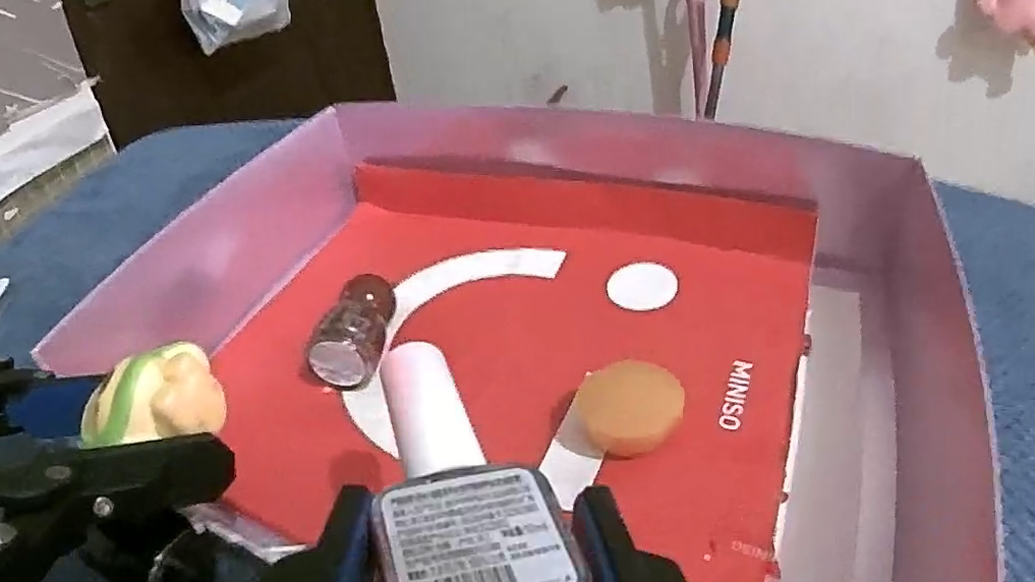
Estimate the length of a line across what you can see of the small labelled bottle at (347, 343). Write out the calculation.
Actual size ≈ 5.3 cm
Endpoints: (327, 385), (381, 278)
Size in the image = √((381 − 327)² + (385 − 278)²) = 120 px
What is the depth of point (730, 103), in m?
1.176
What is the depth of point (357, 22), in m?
1.330
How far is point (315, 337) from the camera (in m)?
0.248
